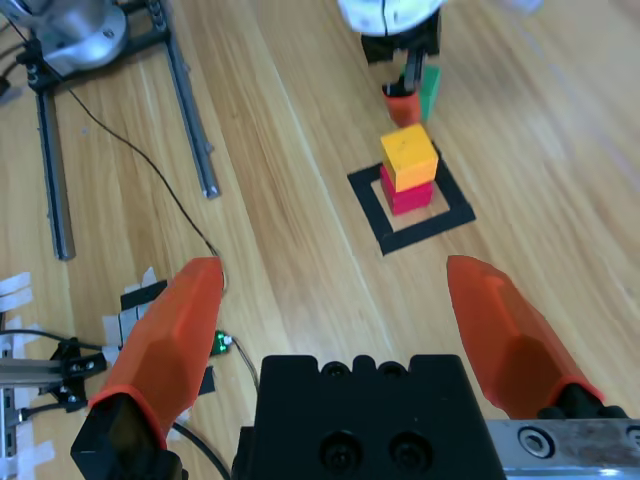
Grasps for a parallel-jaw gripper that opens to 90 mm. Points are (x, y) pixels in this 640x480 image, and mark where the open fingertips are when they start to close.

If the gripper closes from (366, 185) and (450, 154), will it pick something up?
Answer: Yes

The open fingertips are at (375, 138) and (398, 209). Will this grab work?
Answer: Yes

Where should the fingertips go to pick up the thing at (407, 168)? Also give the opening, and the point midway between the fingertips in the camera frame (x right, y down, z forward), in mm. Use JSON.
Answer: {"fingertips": [[369, 180], [446, 155]], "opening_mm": 76, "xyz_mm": [83, -76, 372]}

